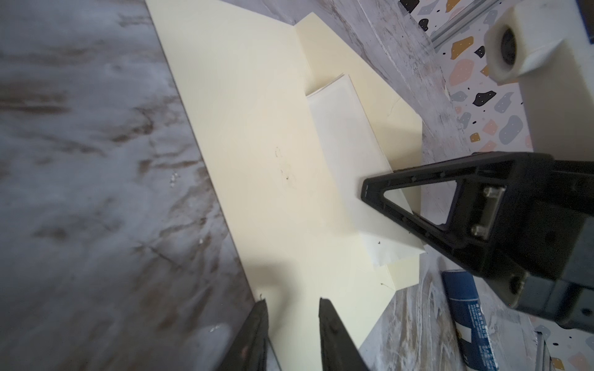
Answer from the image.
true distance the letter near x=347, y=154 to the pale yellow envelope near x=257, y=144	7 centimetres
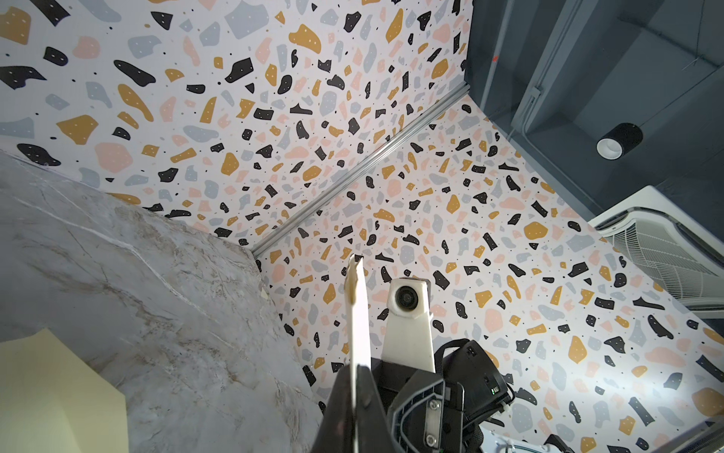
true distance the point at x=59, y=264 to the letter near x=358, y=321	48 centimetres
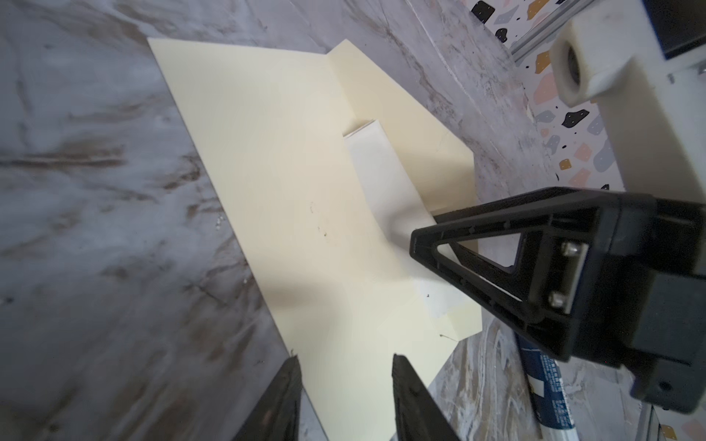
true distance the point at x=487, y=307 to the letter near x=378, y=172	10 centimetres
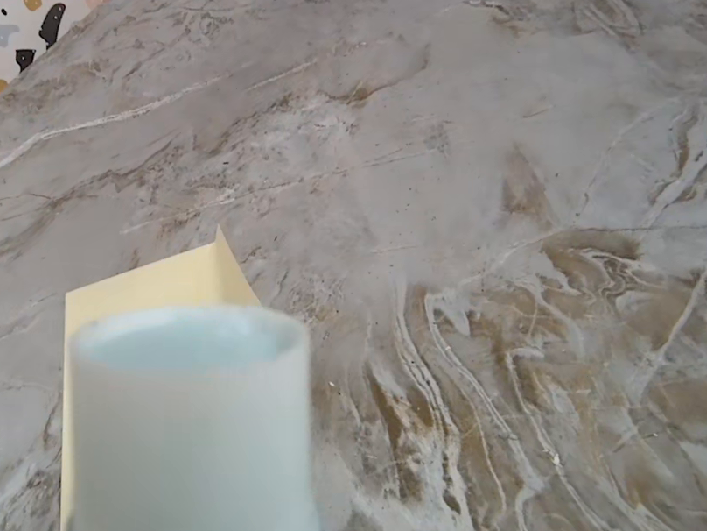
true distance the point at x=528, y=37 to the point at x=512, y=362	26 centimetres
